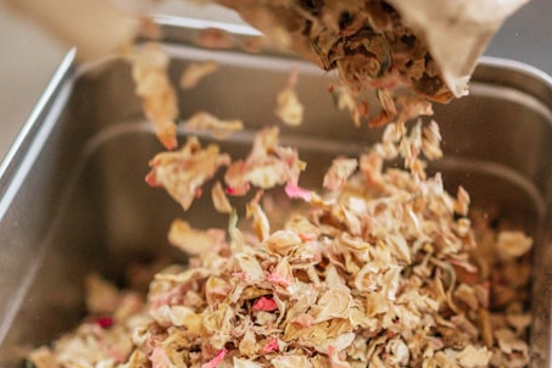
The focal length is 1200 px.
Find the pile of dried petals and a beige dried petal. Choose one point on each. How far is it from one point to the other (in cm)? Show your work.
Pile of dried petals: at (318, 289), depth ≈ 23.5 cm
Beige dried petal: at (156, 90), depth ≈ 23.0 cm
Difference in the image plane ≈ 4.9 cm
Depth difference = 23.5 - 23.0 = 0.5 cm
Distance = √(difference in the image plane² + depth difference²) = √(4.9² + 0.5²) = 4.9 cm
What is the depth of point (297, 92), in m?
0.254
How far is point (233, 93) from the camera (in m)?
0.261
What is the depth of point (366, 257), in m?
0.238
